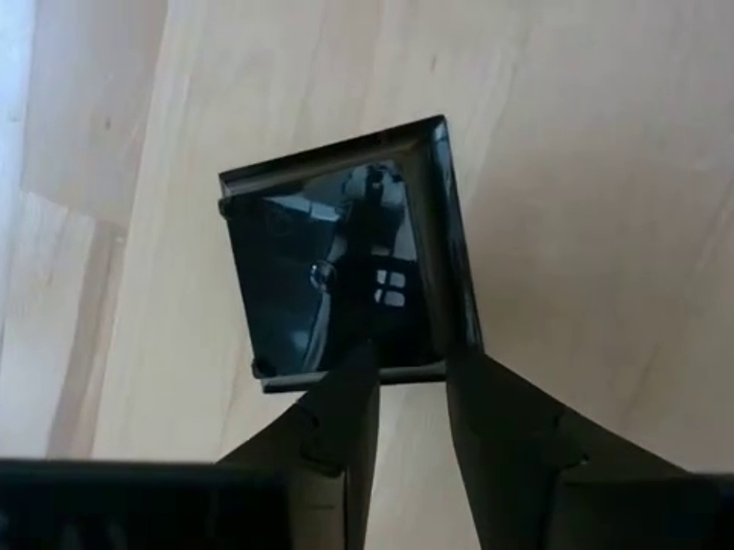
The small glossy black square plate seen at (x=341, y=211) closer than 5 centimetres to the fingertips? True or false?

True.

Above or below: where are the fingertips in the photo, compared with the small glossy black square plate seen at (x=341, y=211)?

Below.

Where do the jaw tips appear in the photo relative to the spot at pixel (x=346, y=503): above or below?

Above.

